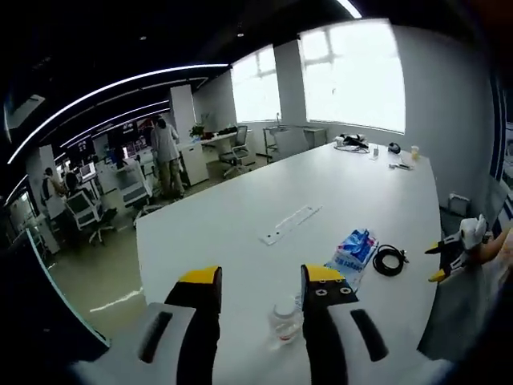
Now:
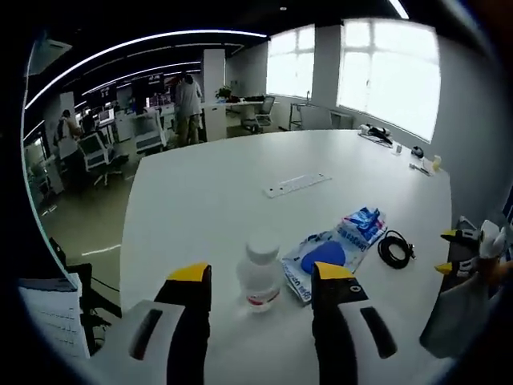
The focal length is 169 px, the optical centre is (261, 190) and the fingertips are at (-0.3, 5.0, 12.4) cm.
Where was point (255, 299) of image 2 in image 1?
[283, 336]
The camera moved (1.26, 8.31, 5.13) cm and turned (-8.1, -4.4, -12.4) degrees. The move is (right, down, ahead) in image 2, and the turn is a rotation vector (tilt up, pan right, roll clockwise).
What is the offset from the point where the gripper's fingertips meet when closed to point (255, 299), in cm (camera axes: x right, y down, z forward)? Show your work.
Same point in image 1: (283, 336)
Lens distortion: too large to triangulate
Estimated depth ≈ 17.7 cm
Right of the camera ≈ -0.8 cm
Down from the camera ≈ 13.4 cm
From the fingertips = (right, down, depth) − fingertips = (-0.8, 13.4, 17.7) − (-0.3, 5.0, 12.4) = (-0.5, 8.4, 5.3) cm
Between the fingers? no
